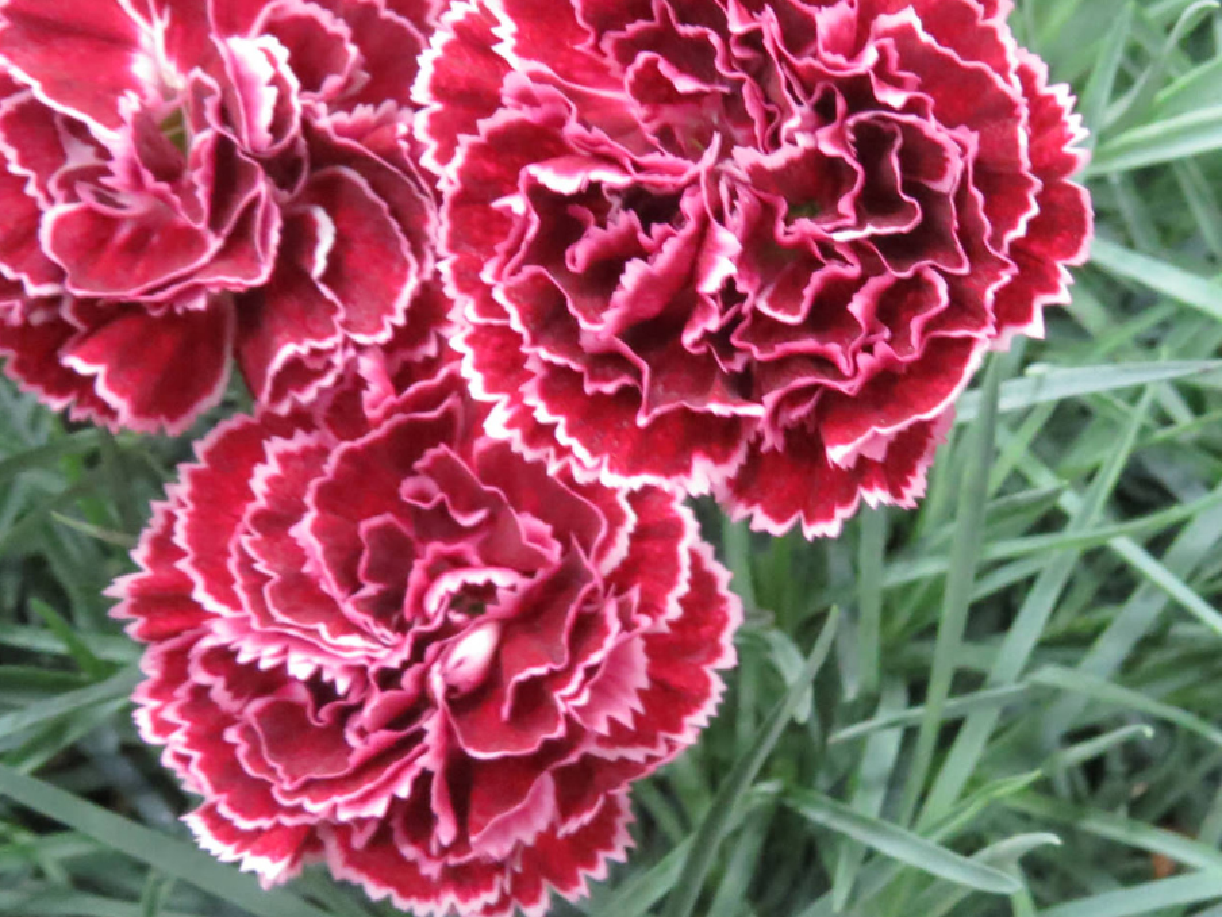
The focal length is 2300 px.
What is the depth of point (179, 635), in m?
0.167
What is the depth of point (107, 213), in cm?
16.0
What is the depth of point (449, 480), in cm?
16.1
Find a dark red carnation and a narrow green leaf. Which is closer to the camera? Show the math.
Dark red carnation: pixel (745, 190), depth ~ 14.9 cm
Narrow green leaf: pixel (218, 878), depth ~ 17.7 cm
Depths: 14.9 < 17.7
Closer: dark red carnation
